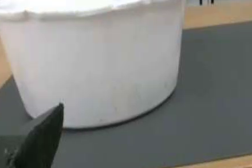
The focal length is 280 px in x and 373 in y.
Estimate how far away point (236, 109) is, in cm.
31.0
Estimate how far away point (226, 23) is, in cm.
62.0
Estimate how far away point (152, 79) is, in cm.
30.1
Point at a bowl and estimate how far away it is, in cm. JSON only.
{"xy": [94, 49], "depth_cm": 25.6}
